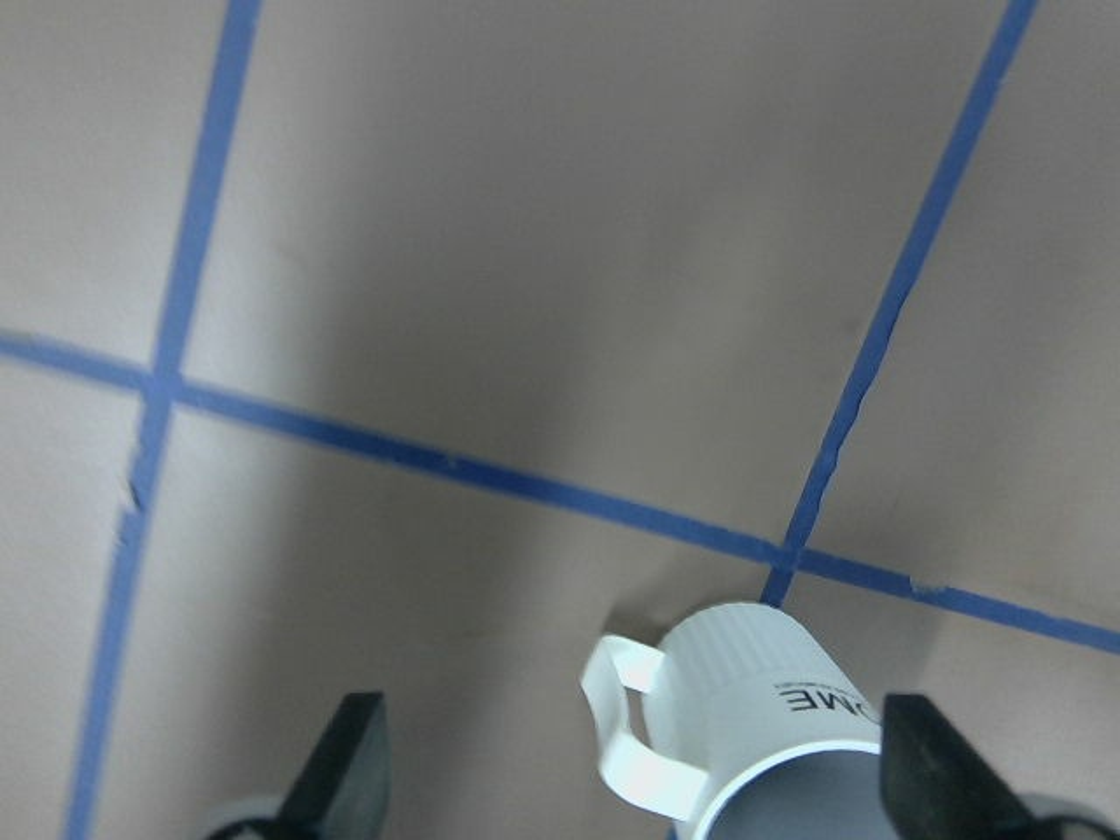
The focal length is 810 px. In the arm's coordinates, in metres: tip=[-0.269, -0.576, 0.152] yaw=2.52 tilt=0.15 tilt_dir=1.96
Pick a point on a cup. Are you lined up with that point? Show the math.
Cup: pixel (763, 735)
Where the gripper would land: (547, 498)
Gap right in the image ≈ 0.057 m
Gap up in the image ≈ -0.055 m
Image right, in the arm's axes = (cos(yaw), sin(yaw)) = (cos(2.52), sin(2.52)) = (-0.813, 0.582)
Image up, in the arm's axes = (-sin(yaw), cos(yaw)) = (-0.582, -0.813)
Move = gap right · image right + gap up · image up = 0.057 · (-0.813, 0.582) + (-0.055) · (-0.582, -0.813) = (-0.014, 0.078) m
Goal = tip + move = (-0.269, -0.576) + (-0.014, 0.078) = (-0.283, -0.498) m
Distance to move = √((-0.014)² + 0.078²) = 0.079 m
Lined up (within 0.02 m)? 0.079 ≥ 0.02, so no
